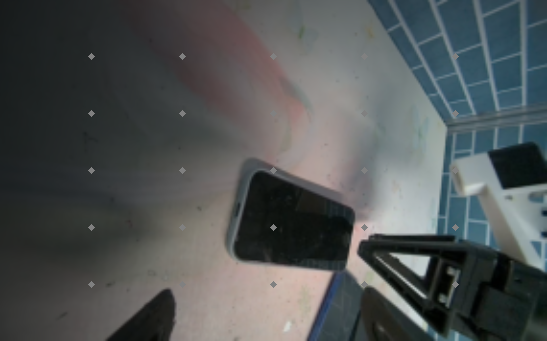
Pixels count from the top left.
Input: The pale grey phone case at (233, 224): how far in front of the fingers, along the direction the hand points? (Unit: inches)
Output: 2.4 inches
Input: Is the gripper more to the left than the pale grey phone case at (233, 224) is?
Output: no
